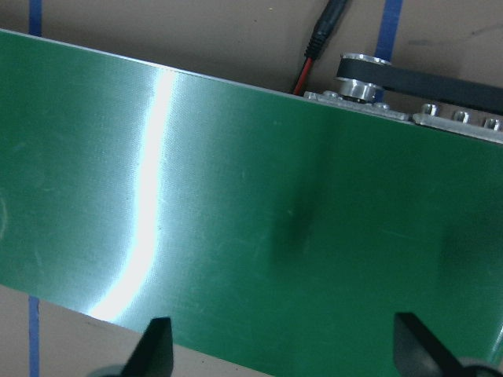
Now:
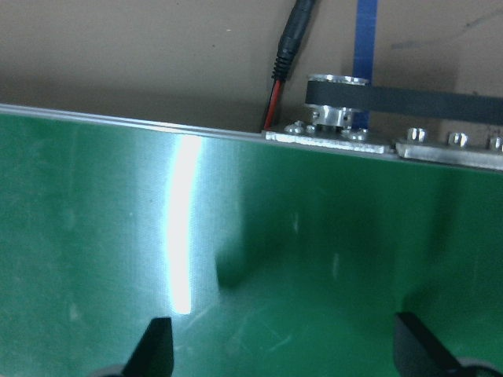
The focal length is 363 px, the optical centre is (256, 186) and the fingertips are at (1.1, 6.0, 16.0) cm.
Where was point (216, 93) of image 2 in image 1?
[252, 63]
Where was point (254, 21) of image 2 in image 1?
[294, 4]
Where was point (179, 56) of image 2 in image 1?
[222, 26]
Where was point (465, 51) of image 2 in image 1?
[469, 54]
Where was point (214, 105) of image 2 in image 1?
[248, 73]
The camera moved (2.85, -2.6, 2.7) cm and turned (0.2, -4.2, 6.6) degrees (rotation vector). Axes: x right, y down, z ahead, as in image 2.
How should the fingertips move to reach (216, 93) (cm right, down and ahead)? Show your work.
In image 1: (252, 63)
Lens distortion: small
Corrected for the turn = (252, 63) rotated by (-0.2, 4.2, -6.6) degrees = (265, 64)
Parallax in x = 265 − 216 = 49 px
Pixels from centre = 265 − 256 = 9 px
Depth = (focal length × move right − pixels from centre × move ahead) / parallax = (363 × 2.85 − 9 × 2.7) / 49 = (1034.55 − 24.3) / 49 = 1010.25 / 49 = 20.6 cm
Right of the camera = (x − centre x) × depth / focal length = (216 − 256) × 20.6 / 363 = -2.3 cm
Down from the camera = (y − centre y) × depth / focal length = (93 − 186) × 20.6 / 363 = -5.3 cm
Offset = (right, down, depth) − fingertips = (-2.3, -5.3, 20.6) − (1.1, 6.0, 16.0) = (-3.4, -11.3, 4.6) cm
If I closed now, would that point be between the fingertips? no
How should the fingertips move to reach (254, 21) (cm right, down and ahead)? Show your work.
In image 1: (294, 4)
Lens distortion: small
Corrected for the turn = (294, 4) rotated by (-0.2, 4.2, -6.6) degrees = (300, -1)
Parallax in x = 300 − 254 = 46 px
Pixels from centre = 300 − 256 = 44 px
Depth = (focal length × move right − pixels from centre × move ahead) / parallax = (363 × 2.85 − 44 × 2.7) / 46 = (1034.55 − 118.8) / 46 = 915.75 / 46 = 19.9 cm
Right of the camera = (x − centre x) × depth / focal length = (254 − 256) × 19.9 / 363 = -0.1 cm
Down from the camera = (y − centre y) × depth / focal length = (21 − 186) × 19.9 / 363 = -9.0 cm
Offset = (right, down, depth) − fingertips = (-0.1, -9.0, 19.9) − (1.1, 6.0, 16.0) = (-1.2, -15.0, 3.9) cm
If I closed now, would that point be between the fingertips? no
